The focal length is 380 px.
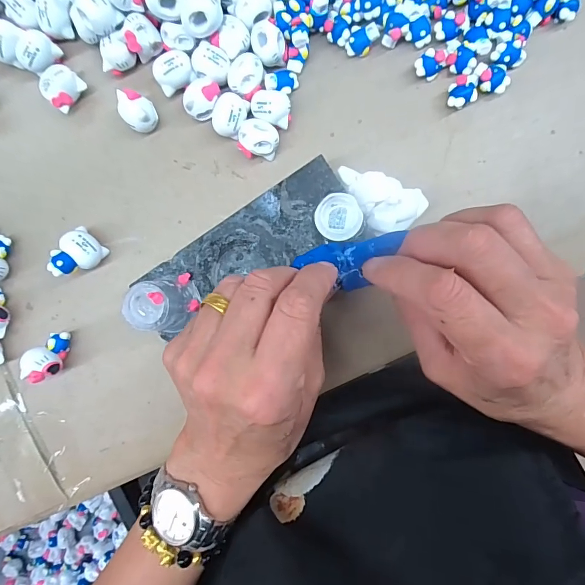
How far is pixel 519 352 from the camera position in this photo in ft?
0.50

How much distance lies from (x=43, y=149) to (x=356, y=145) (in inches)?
8.54

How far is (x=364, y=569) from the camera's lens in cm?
17.5

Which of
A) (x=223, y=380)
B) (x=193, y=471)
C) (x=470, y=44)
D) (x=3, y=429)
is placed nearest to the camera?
(x=223, y=380)

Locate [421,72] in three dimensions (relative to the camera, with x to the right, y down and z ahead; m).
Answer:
(0.082, -0.141, 0.244)

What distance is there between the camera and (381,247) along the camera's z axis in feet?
0.68

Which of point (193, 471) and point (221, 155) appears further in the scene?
point (221, 155)

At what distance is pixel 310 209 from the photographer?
0.24 m

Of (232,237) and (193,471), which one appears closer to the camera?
(193,471)

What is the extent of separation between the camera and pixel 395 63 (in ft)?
0.83

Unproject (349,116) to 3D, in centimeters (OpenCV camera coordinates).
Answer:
(3.8, -11.8, 25.7)

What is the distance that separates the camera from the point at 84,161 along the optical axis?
26.3 centimetres

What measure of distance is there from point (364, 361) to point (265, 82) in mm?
196

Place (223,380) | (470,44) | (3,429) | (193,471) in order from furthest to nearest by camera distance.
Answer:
(3,429)
(470,44)
(193,471)
(223,380)

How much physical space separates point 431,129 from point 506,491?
0.690 ft

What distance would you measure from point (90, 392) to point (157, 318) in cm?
10.4

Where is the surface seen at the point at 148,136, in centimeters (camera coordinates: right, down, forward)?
(-10.0, -10.8, 26.5)

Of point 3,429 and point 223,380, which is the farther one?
point 3,429

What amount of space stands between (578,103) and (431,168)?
0.10m

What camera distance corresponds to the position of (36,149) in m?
0.27

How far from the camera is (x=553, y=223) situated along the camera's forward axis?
24.4 cm

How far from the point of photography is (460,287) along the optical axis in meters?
0.15

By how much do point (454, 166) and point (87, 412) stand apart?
0.980 ft
